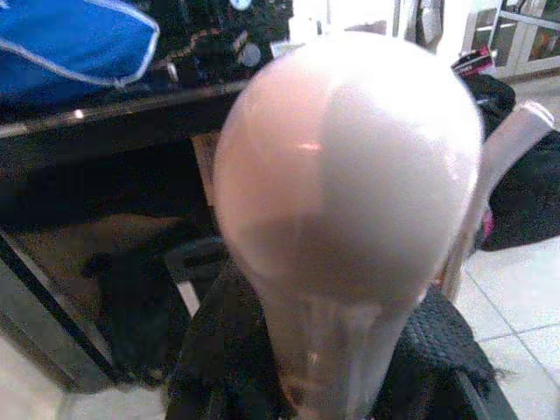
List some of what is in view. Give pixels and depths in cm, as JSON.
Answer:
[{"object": "rounded pale knob", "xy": [345, 174], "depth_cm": 5.0}]

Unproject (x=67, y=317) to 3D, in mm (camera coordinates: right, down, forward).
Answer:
(-461, 230, 780)

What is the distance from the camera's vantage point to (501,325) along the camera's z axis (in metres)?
0.912

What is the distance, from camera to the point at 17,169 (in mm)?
514

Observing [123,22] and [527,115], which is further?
[123,22]

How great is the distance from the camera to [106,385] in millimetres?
909

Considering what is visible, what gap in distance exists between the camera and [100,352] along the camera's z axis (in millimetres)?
856

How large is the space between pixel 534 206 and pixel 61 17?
1.125 m

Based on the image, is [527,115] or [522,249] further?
[522,249]

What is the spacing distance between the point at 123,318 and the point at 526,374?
94.8 cm

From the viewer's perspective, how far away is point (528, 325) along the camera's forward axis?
90.6 centimetres

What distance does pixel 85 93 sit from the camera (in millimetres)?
504

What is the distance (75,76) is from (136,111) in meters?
0.090

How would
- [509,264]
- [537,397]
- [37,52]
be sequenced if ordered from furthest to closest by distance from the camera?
[509,264], [537,397], [37,52]

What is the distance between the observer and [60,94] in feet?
1.608

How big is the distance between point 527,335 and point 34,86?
1128mm

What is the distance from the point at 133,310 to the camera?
0.843 meters

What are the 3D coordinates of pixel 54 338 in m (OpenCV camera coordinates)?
(-0.484, 0.272, 0.773)
